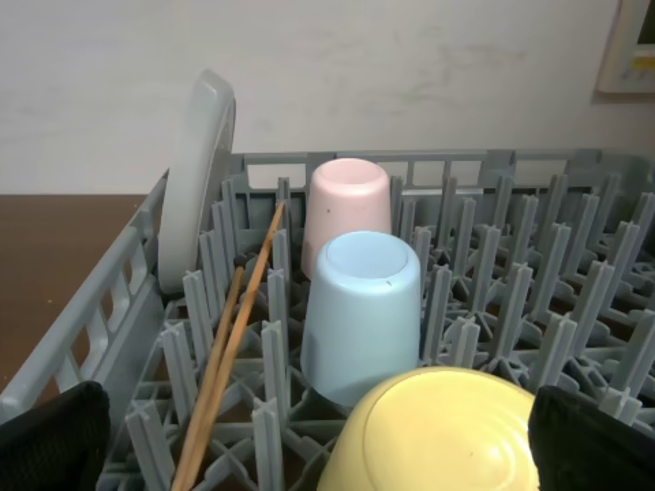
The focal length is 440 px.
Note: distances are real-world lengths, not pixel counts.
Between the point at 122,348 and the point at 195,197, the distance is 10.8 cm.
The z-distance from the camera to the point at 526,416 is 18.1 cm.
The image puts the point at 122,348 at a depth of 27.6 cm.
